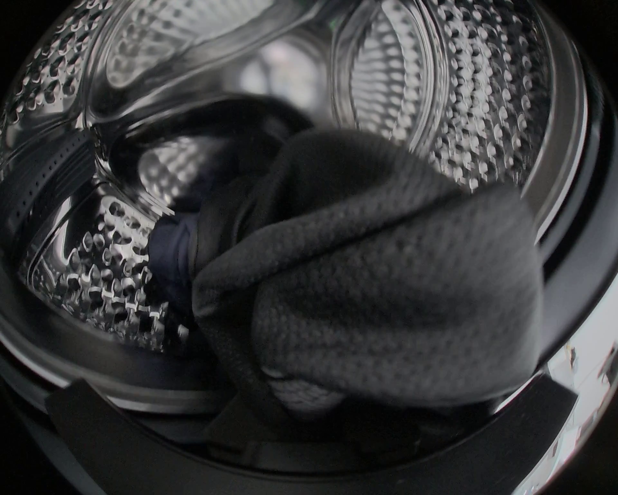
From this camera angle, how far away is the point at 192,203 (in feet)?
0.651
